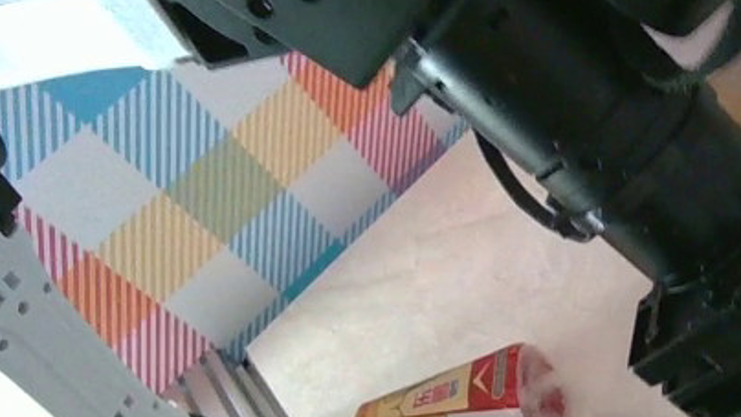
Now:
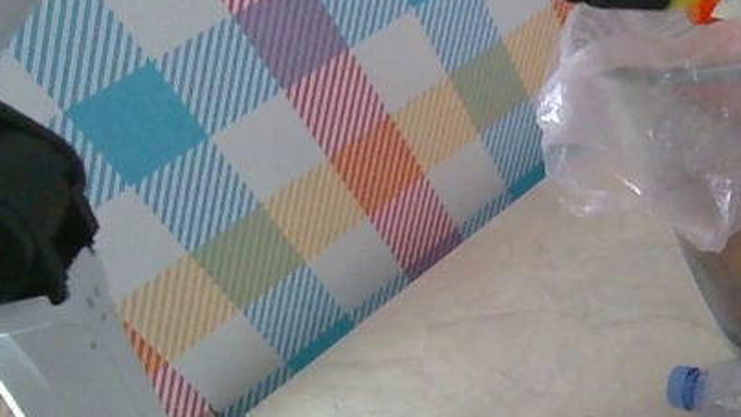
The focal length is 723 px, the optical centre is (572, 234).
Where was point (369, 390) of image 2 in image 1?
[364, 309]
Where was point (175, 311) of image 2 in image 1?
[157, 251]
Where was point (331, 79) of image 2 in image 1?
out of view
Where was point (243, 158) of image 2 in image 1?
[201, 85]
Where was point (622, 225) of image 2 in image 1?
hidden
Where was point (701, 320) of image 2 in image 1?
hidden
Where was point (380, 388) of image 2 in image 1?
[374, 306]
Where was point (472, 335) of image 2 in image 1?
[461, 242]
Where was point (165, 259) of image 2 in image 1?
[138, 199]
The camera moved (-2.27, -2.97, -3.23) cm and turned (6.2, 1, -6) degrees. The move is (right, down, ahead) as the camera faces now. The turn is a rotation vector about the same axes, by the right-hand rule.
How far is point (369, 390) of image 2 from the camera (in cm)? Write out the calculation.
Match in image 1: (364, 309)
Lens distortion: small
Corrected for the turn = (364, 309) rotated by (-6.2, -1, 6) degrees = (336, 366)
Disparity in x = 336 - 369 = -33 px
Pixels from centre = 336 - 572 = -236 px
Depth = (focal length × move right - pixels from centre × move ahead) / disparity = (723 × (-2.27) - (-236) × (-3.23)) / (-33) = (-1641.21 - 762.28) / (-33) = -2403.49 / (-33) = 72.8 cm
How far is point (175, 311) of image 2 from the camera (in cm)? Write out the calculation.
Match in image 1: (157, 251)
Lens distortion: small
Corrected for the turn = (157, 251) rotated by (-6.2, -1, 6) degrees = (134, 285)
Disparity in x = 134 - 175 = -41 px
Pixels from centre = 134 - 572 = -438 px
Depth = (focal length × move right - pixels from centre × move ahead) / disparity = (723 × (-2.27) - (-438) × (-3.23)) / (-41) = (-1641.21 - 1414.74) / (-41) = -3055.95 / (-41) = 74.5 cm
